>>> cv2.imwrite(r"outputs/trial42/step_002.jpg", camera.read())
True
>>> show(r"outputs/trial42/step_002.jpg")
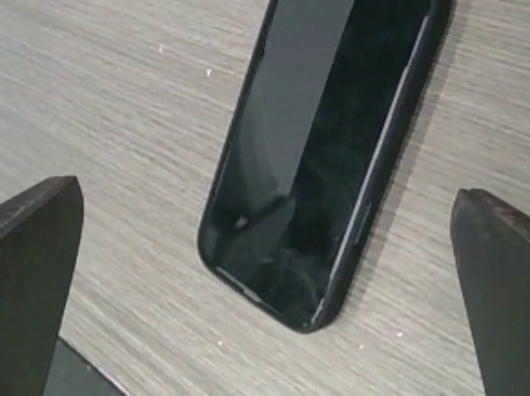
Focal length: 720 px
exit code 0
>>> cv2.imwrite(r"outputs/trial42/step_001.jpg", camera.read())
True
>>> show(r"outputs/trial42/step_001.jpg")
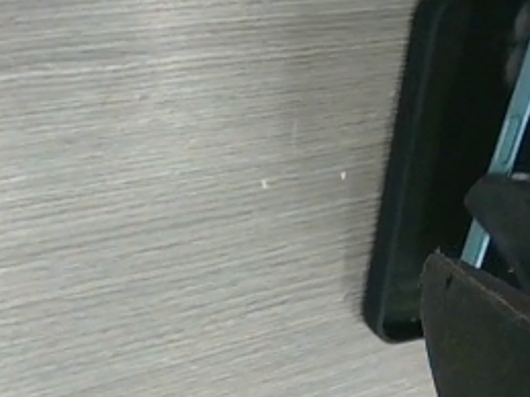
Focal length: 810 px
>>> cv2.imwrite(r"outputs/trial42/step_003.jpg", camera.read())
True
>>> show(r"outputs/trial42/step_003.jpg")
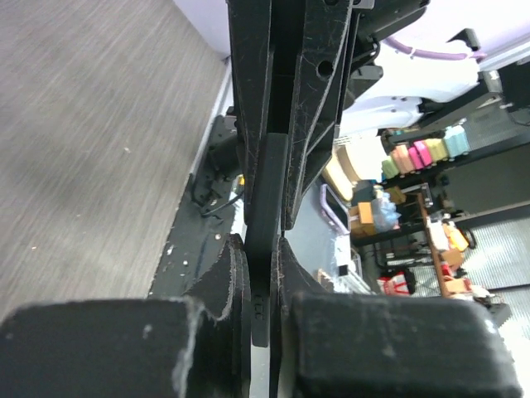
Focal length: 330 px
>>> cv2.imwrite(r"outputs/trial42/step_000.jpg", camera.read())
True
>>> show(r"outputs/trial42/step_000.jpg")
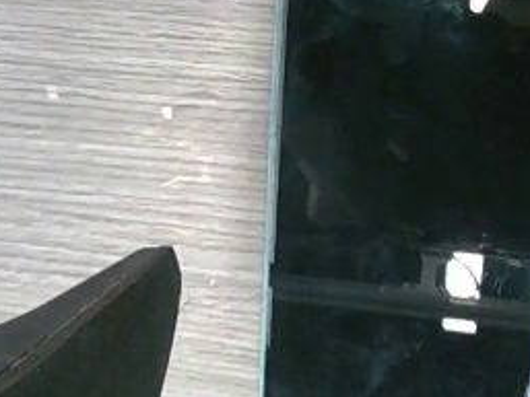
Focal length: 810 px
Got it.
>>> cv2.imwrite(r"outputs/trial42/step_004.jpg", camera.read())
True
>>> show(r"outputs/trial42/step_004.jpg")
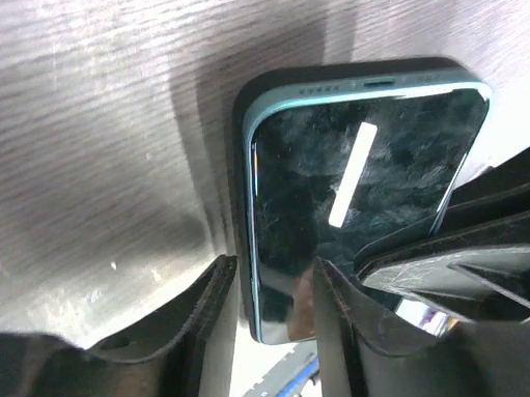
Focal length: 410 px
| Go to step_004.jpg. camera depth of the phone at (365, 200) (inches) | 5 |
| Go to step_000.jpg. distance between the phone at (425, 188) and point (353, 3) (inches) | 2 |
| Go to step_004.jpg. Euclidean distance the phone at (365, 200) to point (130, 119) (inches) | 3 |
